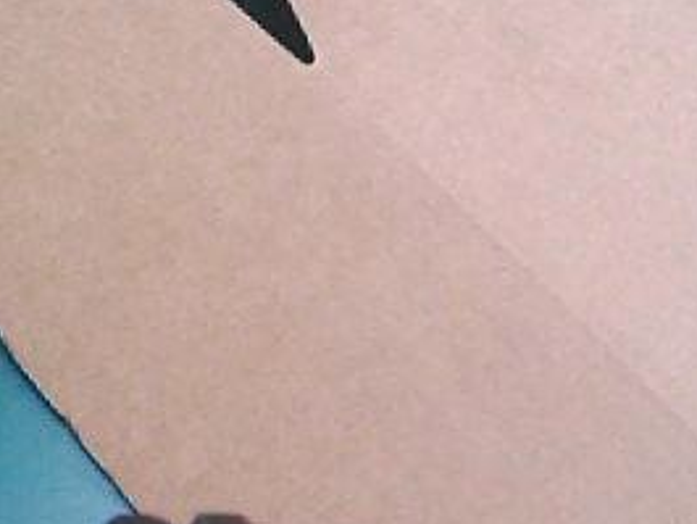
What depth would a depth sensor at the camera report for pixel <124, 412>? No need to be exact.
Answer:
roughly 295 mm
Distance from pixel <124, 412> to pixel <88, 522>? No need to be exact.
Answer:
roughly 26 mm
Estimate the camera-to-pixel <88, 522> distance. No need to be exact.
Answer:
roughly 288 mm
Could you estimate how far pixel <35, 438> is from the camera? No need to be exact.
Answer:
roughly 295 mm
